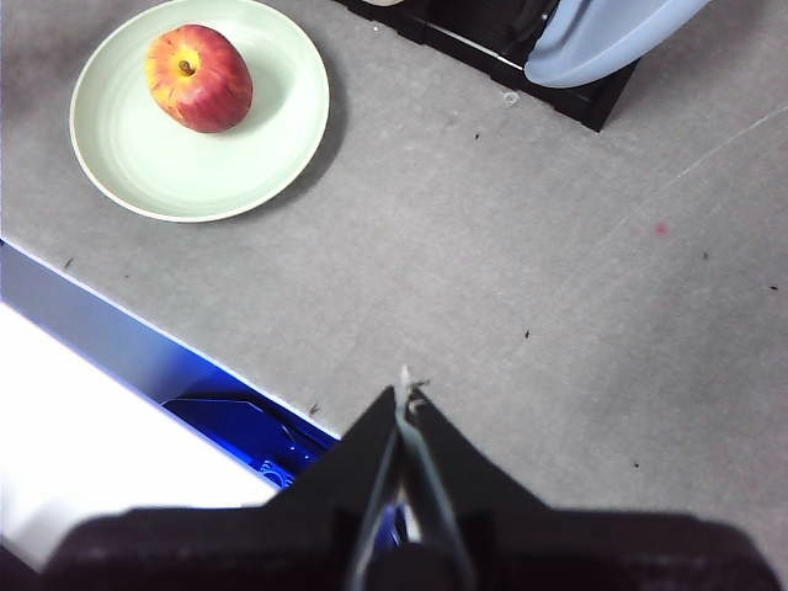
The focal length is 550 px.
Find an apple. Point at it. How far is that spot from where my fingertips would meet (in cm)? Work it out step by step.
Where the fingertips would meet: pixel (403, 400), depth ≈ 13.4 cm
Apple: pixel (201, 78), depth ≈ 38.6 cm
Forward = object depth - fingertip depth = 38.6 - 13.4 = 25.2 cm
Right of the fingertips ≈ -14.0 cm
Down from the fingertips ≈ -17.5 cm
Straight-line distance = √(forward² + right² + down²) = √(25.2² + (-14.0)² + (-17.5)²) = 33.7 cm
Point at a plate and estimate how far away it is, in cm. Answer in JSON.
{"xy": [257, 123], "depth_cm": 44.7}
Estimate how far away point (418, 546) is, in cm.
6.8
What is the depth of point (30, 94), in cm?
46.0
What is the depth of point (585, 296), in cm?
41.2
